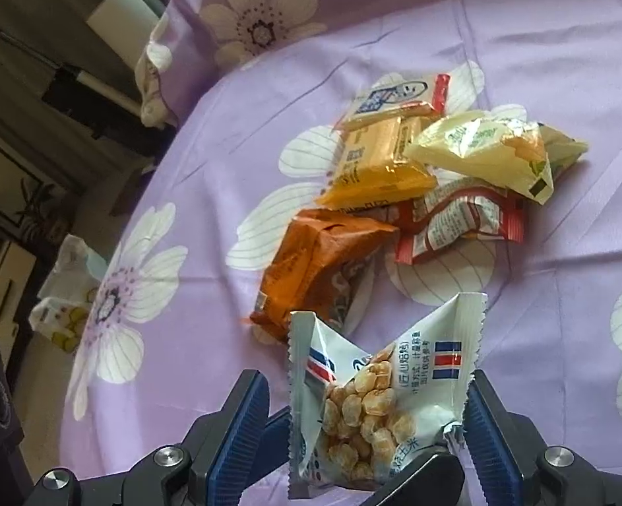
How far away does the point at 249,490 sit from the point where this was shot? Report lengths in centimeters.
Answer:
21.4
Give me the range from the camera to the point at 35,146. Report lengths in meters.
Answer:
1.788
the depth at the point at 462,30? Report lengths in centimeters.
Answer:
33.8
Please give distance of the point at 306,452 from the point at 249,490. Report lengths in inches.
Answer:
4.6
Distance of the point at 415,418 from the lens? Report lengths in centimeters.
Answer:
10.7
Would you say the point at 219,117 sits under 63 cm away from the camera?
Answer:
Yes.
